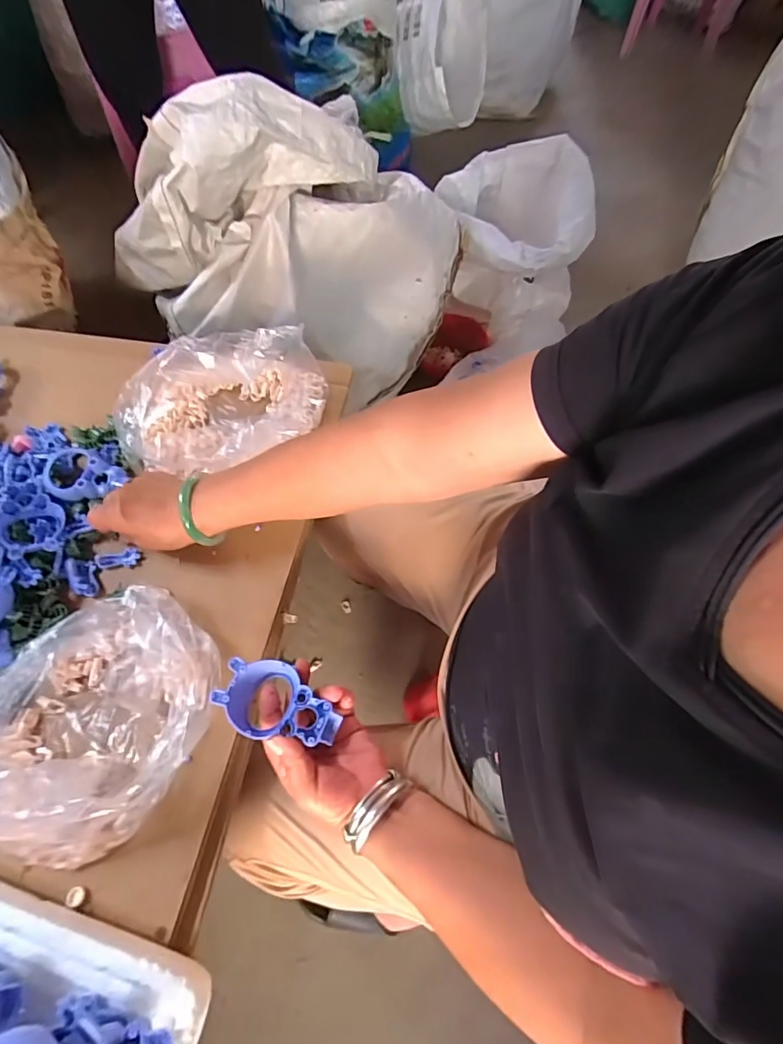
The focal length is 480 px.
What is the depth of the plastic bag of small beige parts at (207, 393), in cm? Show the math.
Edges: (116, 432), (319, 365)
Real span ≈ 23.3 cm
Span in the image = √((319 - 116)² + (432 - 365)²) = 214 px
Distance from the camera = focal length × real span / span in the image = 480 × 23.3 / 214 = 52.3 cm
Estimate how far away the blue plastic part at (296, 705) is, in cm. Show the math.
Edges: (210, 699), (342, 716)
Real span ≈ 11.1 cm
Span in the image = √((342 - 210)² + (716 - 699)²) = 133 px
Distance from the camera = focal length × real span / span in the image = 480 × 11.1 / 133 = 40.1 cm
